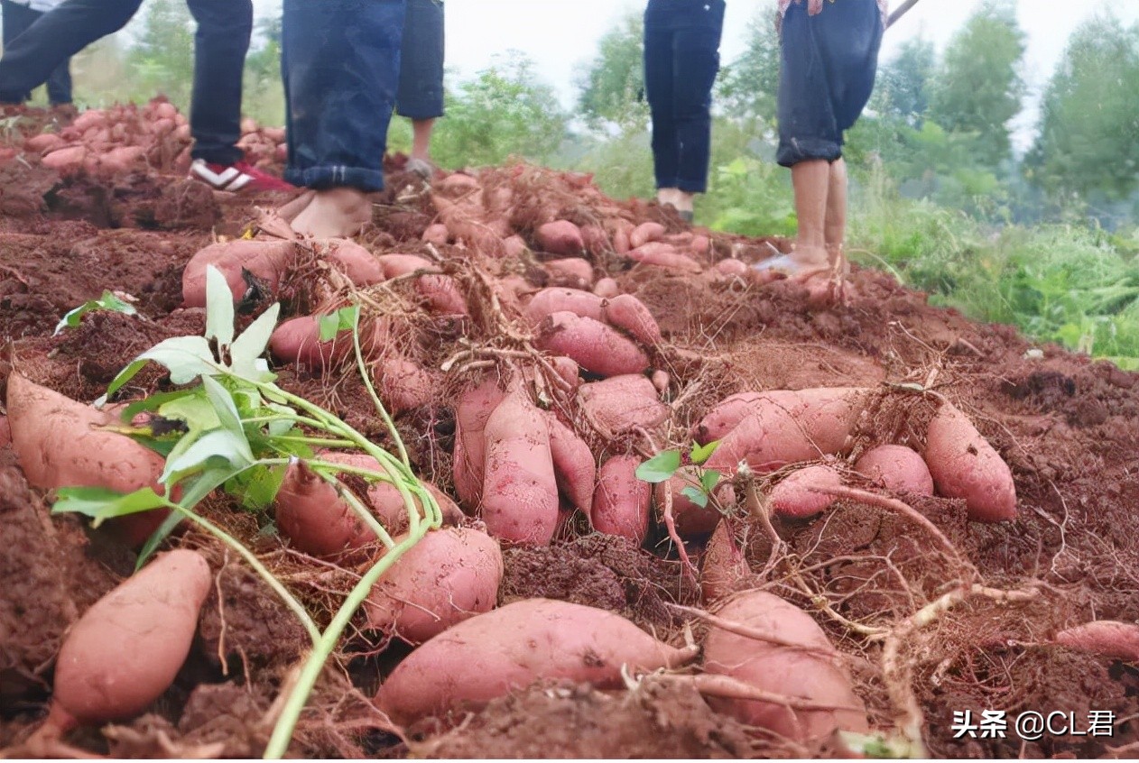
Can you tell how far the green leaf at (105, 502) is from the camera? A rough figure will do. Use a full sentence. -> The distance from the camera to the green leaf at (105, 502) is 3 ft.
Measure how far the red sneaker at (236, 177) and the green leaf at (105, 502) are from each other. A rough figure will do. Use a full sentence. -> distance from the red sneaker at (236, 177) to the green leaf at (105, 502) is roughly 5 ft
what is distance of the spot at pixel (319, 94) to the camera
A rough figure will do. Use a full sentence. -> The distance between the camera and the spot at pixel (319, 94) comes out to 6 ft.
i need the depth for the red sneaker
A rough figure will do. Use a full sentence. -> Seen from the camera, the red sneaker lies at a depth of 8 ft.
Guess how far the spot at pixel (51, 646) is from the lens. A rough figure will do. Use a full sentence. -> The estimated depth of the spot at pixel (51, 646) from the camera is 3 ft.
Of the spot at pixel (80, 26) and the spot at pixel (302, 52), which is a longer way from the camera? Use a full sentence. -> Of the spot at pixel (80, 26) and the spot at pixel (302, 52), the camera is farther from the spot at pixel (80, 26).
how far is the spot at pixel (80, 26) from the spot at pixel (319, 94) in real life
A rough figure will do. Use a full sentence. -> The 3D distance between the spot at pixel (319, 94) and the spot at pixel (80, 26) comes to 2 ft.
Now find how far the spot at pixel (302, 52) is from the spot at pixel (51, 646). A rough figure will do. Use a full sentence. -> The Euclidean distance from the spot at pixel (51, 646) to the spot at pixel (302, 52) measures 3 ft.
